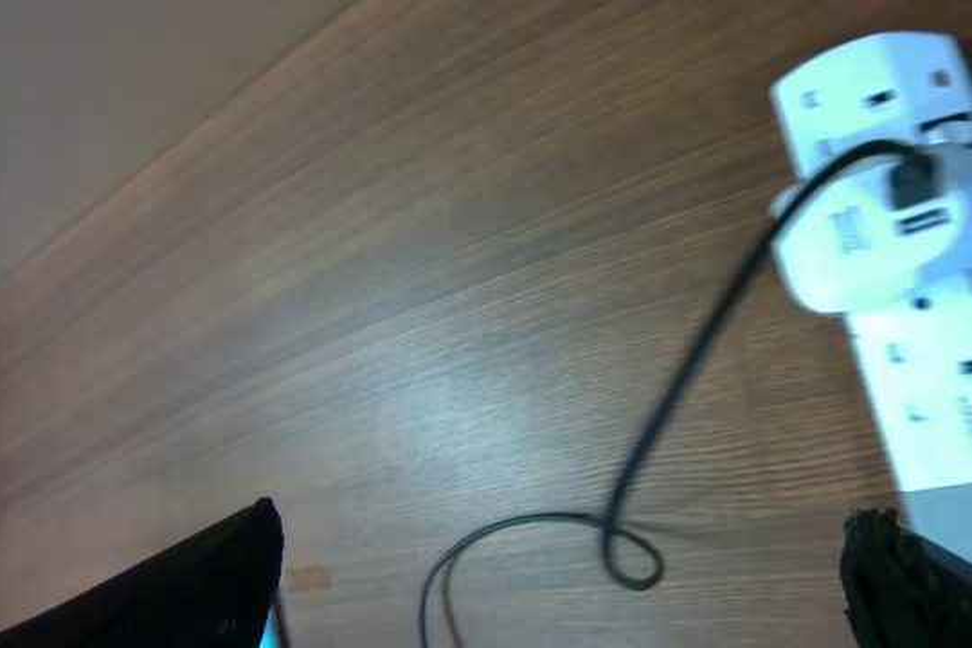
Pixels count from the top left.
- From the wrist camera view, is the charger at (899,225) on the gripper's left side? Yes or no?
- No.
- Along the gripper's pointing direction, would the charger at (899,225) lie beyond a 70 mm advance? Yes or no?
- Yes.
